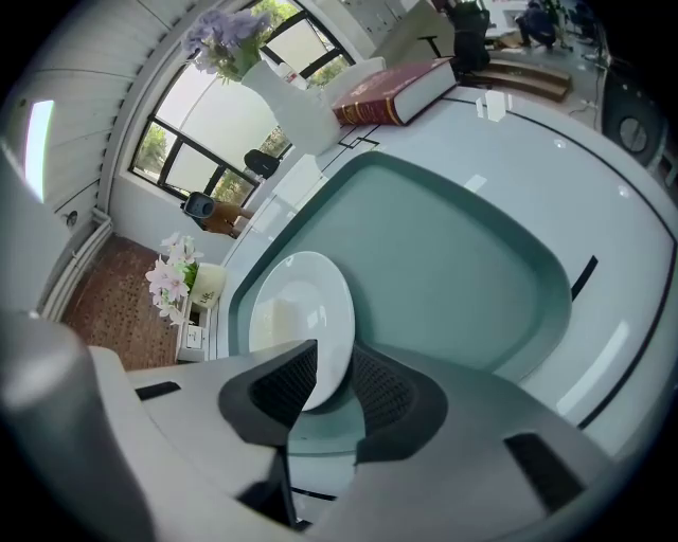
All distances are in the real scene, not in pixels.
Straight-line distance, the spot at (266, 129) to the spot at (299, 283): 2858 mm.
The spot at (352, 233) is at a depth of 157 mm.
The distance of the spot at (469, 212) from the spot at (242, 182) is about 3054 mm.
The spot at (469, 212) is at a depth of 90 mm.
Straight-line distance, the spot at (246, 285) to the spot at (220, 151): 2834 mm.
